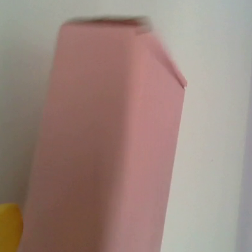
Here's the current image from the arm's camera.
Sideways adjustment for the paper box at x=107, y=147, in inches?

0.5 inches left or so.

